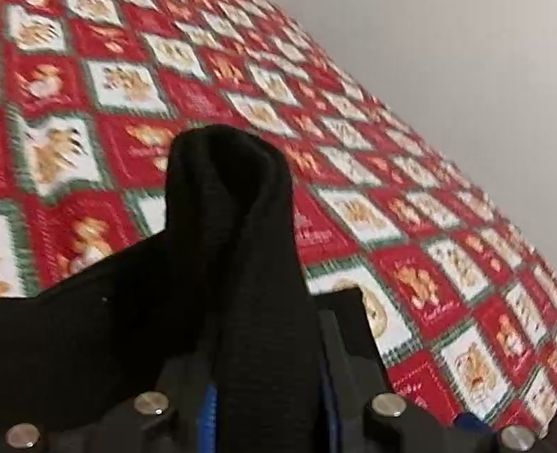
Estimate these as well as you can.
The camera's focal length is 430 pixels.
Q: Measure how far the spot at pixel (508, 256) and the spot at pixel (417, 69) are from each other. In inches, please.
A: It's about 50.3 inches.
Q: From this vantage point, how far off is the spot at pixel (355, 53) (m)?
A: 1.814 meters from the camera.
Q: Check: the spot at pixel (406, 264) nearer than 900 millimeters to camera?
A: Yes.
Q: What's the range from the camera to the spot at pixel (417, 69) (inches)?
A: It's 63.5 inches away.
